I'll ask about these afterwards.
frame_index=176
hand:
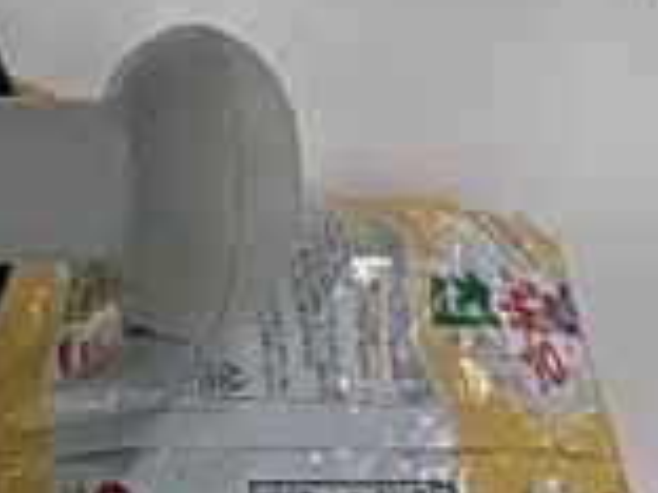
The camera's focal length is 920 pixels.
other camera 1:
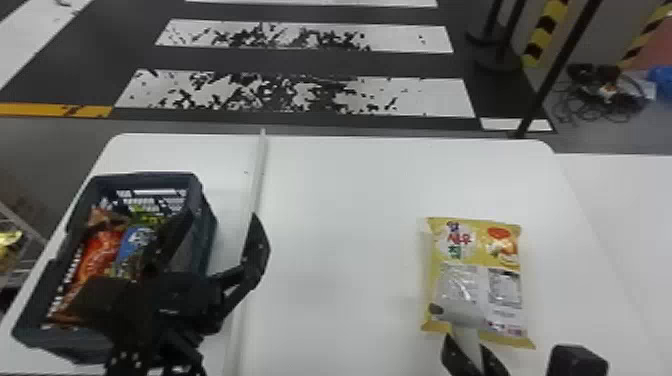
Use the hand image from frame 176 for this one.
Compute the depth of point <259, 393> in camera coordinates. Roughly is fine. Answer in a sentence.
It's about 261 mm away.

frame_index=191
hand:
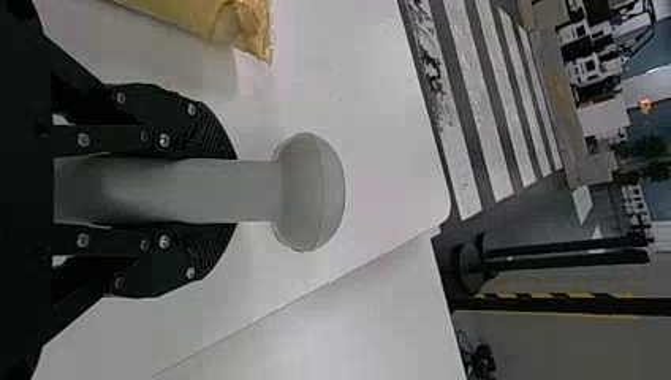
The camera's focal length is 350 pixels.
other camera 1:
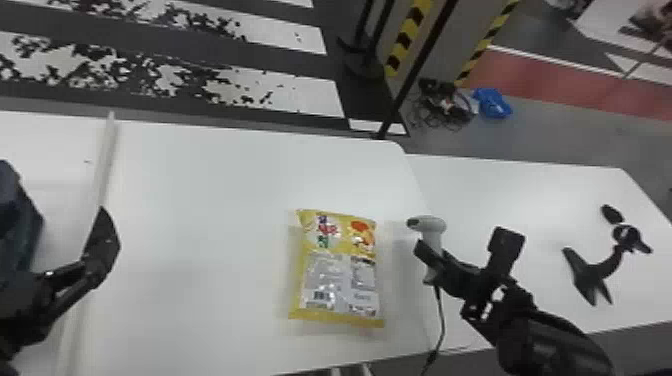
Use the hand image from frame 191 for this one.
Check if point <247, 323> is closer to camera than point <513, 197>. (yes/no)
Yes

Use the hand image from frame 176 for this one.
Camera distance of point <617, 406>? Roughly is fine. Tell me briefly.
465 mm or so.

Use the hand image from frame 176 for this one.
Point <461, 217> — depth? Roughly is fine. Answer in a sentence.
The depth is 332 mm.

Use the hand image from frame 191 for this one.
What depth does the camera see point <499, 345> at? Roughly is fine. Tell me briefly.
2067 mm.

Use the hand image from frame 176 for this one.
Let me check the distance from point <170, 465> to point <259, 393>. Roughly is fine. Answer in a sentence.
They're about 32 mm apart.

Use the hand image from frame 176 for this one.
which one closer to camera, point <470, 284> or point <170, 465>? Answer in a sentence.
The nearer one is point <170, 465>.

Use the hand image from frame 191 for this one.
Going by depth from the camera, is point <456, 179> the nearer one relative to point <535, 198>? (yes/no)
Yes

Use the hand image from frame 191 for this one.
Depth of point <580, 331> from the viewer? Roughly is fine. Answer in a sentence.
That's 1780 mm.

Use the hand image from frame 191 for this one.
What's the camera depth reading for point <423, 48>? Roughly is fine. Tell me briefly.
Depth: 2400 mm.

